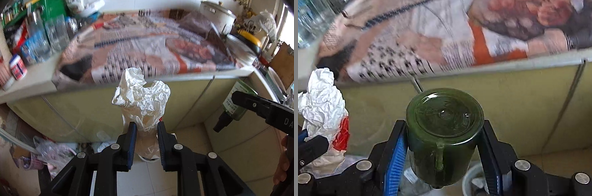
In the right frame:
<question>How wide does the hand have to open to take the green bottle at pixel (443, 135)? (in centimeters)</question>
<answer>3.9 cm</answer>
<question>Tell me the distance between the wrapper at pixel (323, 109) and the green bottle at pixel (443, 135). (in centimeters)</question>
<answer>14.5 cm</answer>
